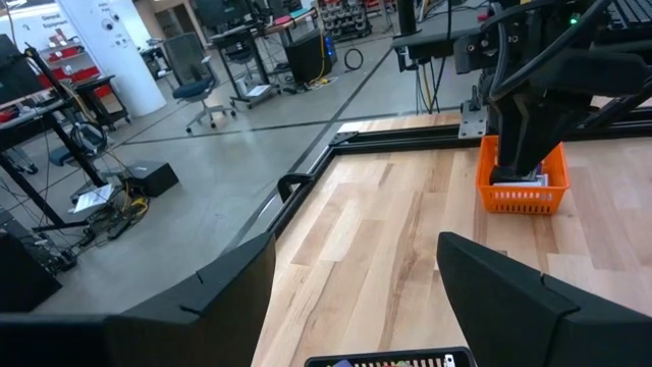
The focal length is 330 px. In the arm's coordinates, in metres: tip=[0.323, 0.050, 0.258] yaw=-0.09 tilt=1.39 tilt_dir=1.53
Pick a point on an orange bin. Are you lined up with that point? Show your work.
Orange bin: at (505, 199)
Going straight down, the gripper lands: below the picture
Offset right in the picture ≈ 0.181 m
Offset up in the picture ≈ 0.306 m
Picture right, in the arm's axes = (cos(yaw), sin(yaw)) = (cos(-0.09), sin(-0.09)) = (0.996, -0.090)
Picture up, in the arm's axes = (-sin(yaw), cos(yaw)) = (0.090, 0.996)
Move = offset right · picture right + offset up · picture up = 0.181 · (0.996, -0.090) + 0.306 · (0.090, 0.996) = (0.208, 0.288) m
Goal = tip + move = (0.323, 0.050) + (0.208, 0.288) = (0.531, 0.338) m
Length of the move = √(0.208² + 0.288²) = 0.355 m
Lined up (within 0.02 m)? 0.355 ≥ 0.02, so no
